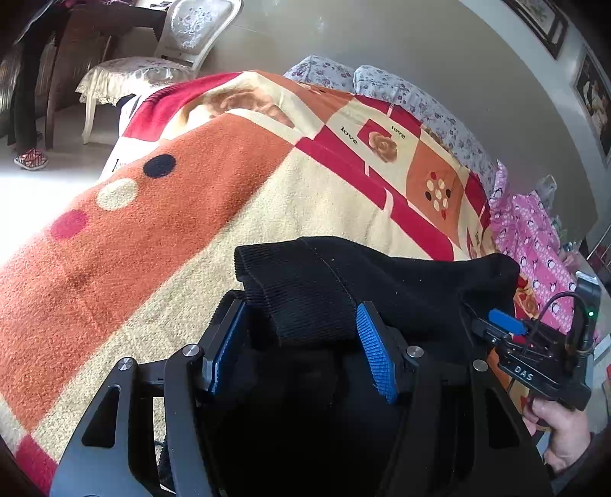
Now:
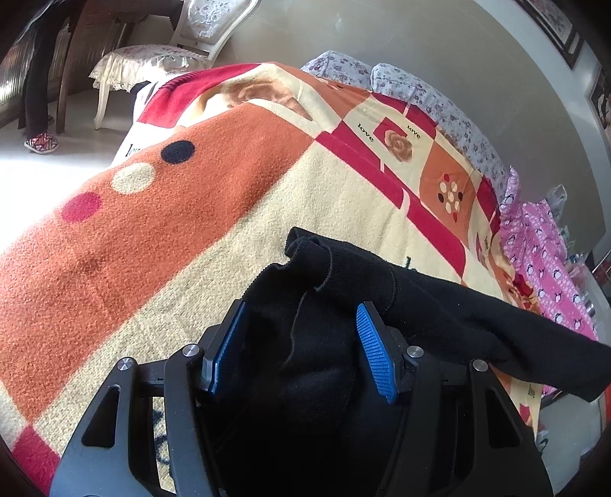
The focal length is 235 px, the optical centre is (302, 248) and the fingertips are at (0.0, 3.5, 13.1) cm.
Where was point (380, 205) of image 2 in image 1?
[363, 207]
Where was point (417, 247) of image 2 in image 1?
[402, 247]
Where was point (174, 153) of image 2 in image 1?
[156, 167]
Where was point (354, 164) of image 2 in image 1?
[335, 168]
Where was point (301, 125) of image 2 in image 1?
[280, 132]
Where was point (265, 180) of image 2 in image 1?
[246, 190]
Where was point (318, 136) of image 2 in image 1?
[298, 142]
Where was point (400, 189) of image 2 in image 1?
[383, 190]
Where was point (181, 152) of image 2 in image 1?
[163, 166]
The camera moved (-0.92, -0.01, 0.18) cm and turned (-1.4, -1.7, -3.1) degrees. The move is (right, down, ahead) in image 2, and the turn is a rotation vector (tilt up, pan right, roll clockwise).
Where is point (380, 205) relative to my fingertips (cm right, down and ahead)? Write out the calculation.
In image 1: (363, 207)
Lens distortion: small
Without the rotation = (363, 207) rotated by (1.4, 1.7, 3.1) degrees = (373, 204)
Parallax in x = 373 - 380 = -7 px, too small to triangulate
Depth by eye ≈ 24.6 cm
Right of the camera ≈ 8.6 cm
Down from the camera ≈ -4.8 cm
Offset = (right, down, depth) - fingertips = (8.6, -4.8, 24.6) - (0.0, 3.5, 13.1) = (8.6, -8.3, 11.5) cm
Is that point where the fingertips would close? no
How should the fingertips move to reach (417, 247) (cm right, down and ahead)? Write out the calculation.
In image 1: (402, 247)
Lens distortion: small
Without the rotation = (402, 247) rotated by (1.4, 1.7, 3.1) degrees = (410, 247)
Parallax in x = 410 - 417 = -7 px, too small to triangulate
Depth by eye ≈ 24.6 cm
Right of the camera ≈ 13.2 cm
Down from the camera ≈ -0.1 cm
Offset = (right, down, depth) - fingertips = (13.2, -0.1, 24.6) - (0.0, 3.5, 13.1) = (13.2, -3.6, 11.5) cm
Is that point where the fingertips would close? no
